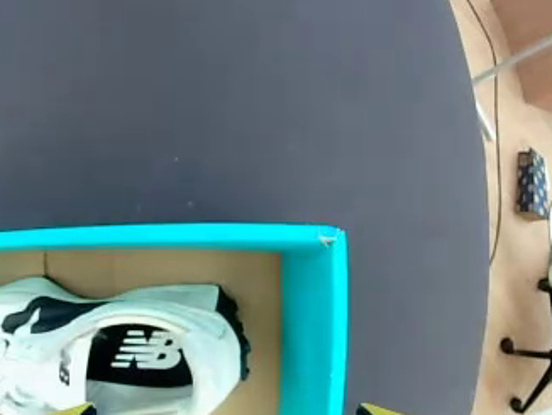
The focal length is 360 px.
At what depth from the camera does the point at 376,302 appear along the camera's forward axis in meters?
0.320

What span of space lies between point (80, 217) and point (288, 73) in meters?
0.233

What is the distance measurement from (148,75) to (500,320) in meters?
1.465

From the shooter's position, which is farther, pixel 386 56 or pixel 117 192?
pixel 386 56

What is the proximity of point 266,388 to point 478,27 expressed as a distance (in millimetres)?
1762

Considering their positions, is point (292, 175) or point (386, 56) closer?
point (292, 175)

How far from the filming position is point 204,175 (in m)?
0.305

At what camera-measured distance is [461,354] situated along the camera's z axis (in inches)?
13.12

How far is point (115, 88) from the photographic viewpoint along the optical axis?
0.984 ft

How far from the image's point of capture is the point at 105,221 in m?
0.286

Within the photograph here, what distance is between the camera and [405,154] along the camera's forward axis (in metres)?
0.340

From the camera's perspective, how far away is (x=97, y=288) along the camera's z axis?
27.4 centimetres

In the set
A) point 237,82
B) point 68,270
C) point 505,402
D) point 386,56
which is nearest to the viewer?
point 68,270

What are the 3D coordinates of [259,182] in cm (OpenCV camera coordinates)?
(-1.4, -2.2, 31.2)

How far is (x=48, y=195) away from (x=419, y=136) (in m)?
0.363

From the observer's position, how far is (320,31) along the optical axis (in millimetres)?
340

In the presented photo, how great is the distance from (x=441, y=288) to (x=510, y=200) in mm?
1234

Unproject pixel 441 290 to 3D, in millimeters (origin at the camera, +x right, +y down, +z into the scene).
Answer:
(172, 77, 334)

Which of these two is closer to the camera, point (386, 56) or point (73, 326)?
point (73, 326)

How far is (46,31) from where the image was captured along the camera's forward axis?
29.5 cm

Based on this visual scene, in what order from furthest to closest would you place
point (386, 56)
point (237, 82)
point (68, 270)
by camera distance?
point (386, 56) > point (237, 82) > point (68, 270)

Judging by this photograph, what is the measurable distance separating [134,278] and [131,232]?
0.142 metres

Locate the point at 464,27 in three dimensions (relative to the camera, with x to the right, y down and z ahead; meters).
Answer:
(0.862, -0.843, 1.313)
